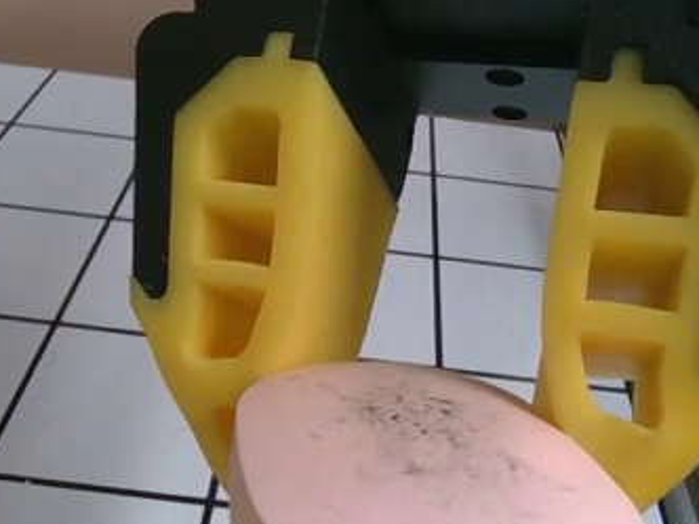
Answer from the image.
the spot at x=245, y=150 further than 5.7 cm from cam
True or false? true
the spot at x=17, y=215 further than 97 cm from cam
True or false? false
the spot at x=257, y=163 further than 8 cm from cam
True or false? true
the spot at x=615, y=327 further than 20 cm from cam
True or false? false
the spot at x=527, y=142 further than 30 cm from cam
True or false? true
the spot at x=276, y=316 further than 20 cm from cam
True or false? false
